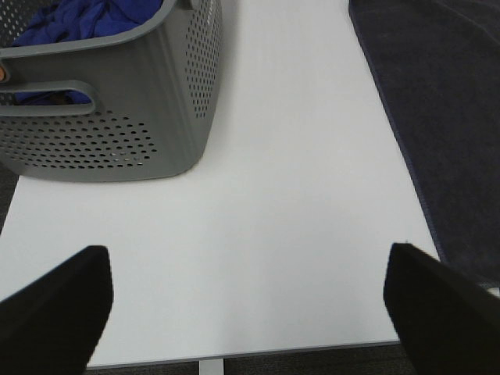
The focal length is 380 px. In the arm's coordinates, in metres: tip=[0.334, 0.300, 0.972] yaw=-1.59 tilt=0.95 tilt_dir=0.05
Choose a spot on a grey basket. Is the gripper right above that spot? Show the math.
Grey basket: at (150, 77)
Going straight down, the gripper lands at: (268, 370)
Error right in the image ≈ -0.084 m
Error up in the image ≈ 0.189 m
Image right, in the arm's axes = (cos(yaw), sin(yaw)) = (cos(-1.59), sin(-1.59)) = (-0.019, -1.000)
Image up, in the arm's axes = (-sin(yaw), cos(yaw)) = (1.000, -0.019)
Move = error right · image right + error up · image up = -0.084 · (-0.019, -1.000) + 0.189 · (1.000, -0.019) = (0.191, 0.080) m
Target = tip + move = (0.334, 0.300) + (0.191, 0.080) = (0.525, 0.380) m
Length of the move = √(0.191² + 0.080²) = 0.207 m
Lined up (within 0.02 m)? 0.207 ≥ 0.02, so no
